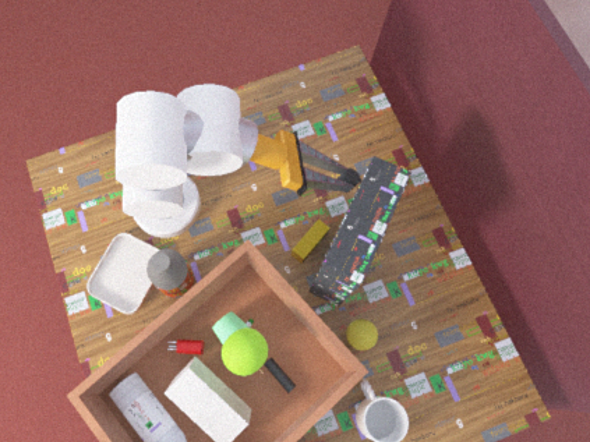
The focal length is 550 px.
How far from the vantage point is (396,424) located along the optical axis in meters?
1.009

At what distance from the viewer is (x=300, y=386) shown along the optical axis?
102.4cm

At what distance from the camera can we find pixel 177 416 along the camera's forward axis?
3.265ft

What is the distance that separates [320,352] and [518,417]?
0.367 meters

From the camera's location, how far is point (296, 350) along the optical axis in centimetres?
104.1

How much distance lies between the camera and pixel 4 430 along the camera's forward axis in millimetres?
1785

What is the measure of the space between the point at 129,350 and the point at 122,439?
0.158 metres

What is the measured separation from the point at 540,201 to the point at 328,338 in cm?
40.8

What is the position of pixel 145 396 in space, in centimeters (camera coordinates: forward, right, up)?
(95.3, -26.3, -30.9)

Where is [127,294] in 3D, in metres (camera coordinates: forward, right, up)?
(1.050, -0.327, -0.145)

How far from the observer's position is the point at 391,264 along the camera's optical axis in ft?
3.613

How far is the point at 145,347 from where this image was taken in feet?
3.214

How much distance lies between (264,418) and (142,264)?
14.65 inches

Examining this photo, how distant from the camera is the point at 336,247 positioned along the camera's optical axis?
2.706 feet
